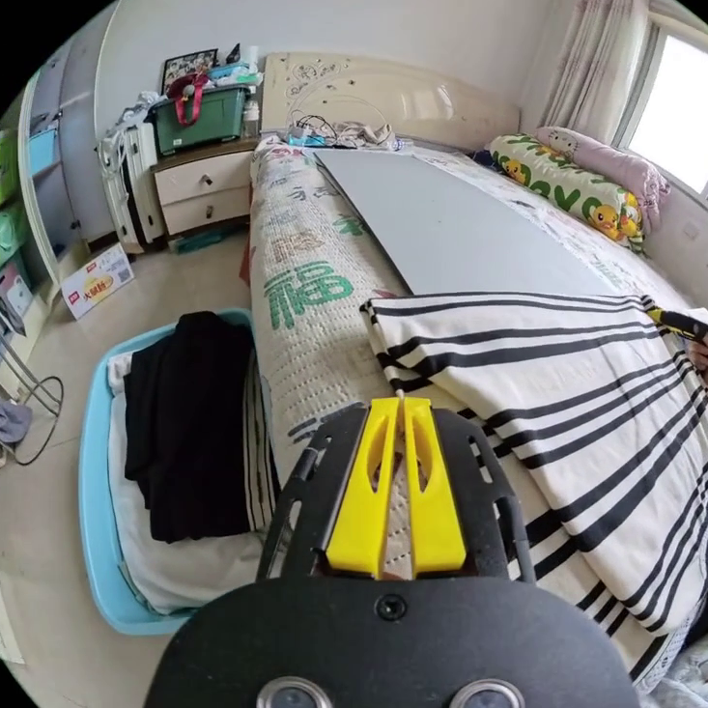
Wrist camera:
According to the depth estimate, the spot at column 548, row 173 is 152.8 centimeters from the camera.
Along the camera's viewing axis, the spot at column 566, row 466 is 19.8 centimeters out.
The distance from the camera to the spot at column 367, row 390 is 28.0 centimeters.
